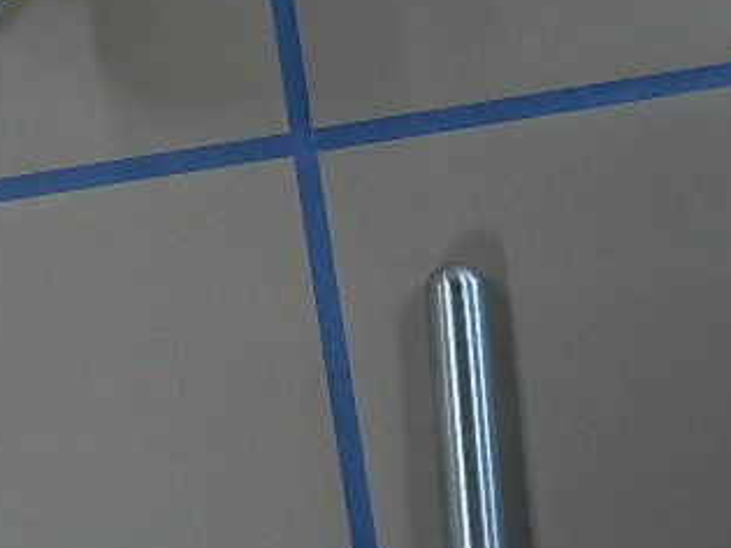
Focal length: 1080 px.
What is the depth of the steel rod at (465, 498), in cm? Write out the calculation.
Actual size ≈ 2.2 cm
Edges: (445, 500), (503, 496)
Size in pixels = √((503 - 445)² + (500 - 496)²) = 58 px
Depth = focal length × actual size / size in pixels = 1080 × 2.2 / 58 = 41.0 cm
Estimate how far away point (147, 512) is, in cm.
43.6
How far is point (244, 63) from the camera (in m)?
0.452
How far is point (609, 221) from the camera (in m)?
0.441
